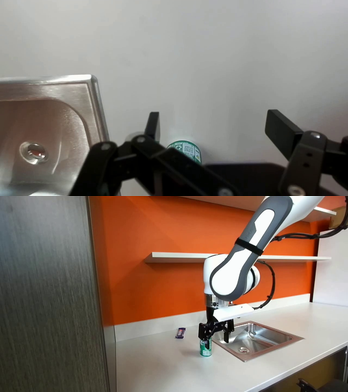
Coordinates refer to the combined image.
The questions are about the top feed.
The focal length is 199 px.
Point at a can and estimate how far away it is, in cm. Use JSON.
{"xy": [190, 150], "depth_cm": 28.0}
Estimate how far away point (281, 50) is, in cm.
24.6
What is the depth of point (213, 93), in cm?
27.1
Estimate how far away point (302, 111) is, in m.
0.276
